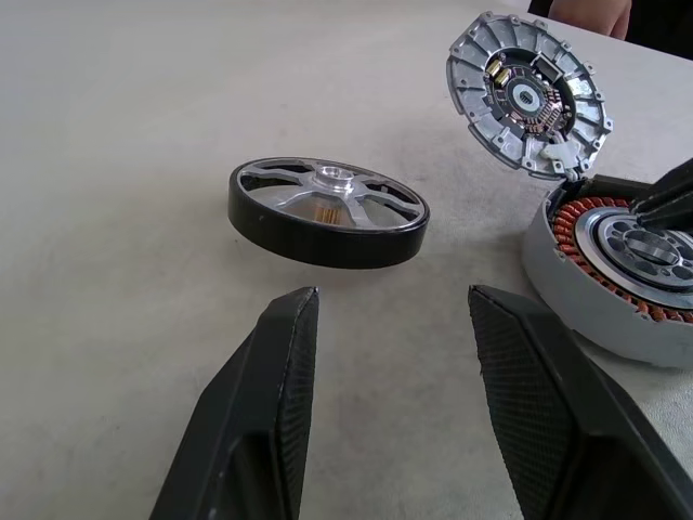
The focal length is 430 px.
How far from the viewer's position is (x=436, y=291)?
17.8 centimetres

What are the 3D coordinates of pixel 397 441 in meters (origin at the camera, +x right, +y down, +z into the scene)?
(0.015, 0.056, 0.132)

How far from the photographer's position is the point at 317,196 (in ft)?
0.544

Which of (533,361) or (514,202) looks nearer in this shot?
(533,361)

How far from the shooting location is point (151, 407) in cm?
13.2

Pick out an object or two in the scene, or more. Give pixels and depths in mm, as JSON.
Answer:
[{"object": "housing", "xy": [618, 271], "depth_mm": 164}, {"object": "rotor", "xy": [328, 211], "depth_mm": 163}, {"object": "lid", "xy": [528, 94], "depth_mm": 209}]

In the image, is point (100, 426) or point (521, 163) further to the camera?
point (521, 163)

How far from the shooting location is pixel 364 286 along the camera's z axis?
0.579 ft

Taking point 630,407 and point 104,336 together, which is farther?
point 104,336

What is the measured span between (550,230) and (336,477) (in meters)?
0.121

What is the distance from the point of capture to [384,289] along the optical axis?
17.6 centimetres

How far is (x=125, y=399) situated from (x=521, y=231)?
0.185 meters

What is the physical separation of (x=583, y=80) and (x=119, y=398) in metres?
0.255

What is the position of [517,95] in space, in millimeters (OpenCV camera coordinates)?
(82, -82, 208)

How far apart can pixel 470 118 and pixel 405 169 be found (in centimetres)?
6.2

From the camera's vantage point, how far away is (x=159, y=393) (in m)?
0.135

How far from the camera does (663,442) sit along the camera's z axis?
6.0 centimetres

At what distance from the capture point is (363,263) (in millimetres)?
150
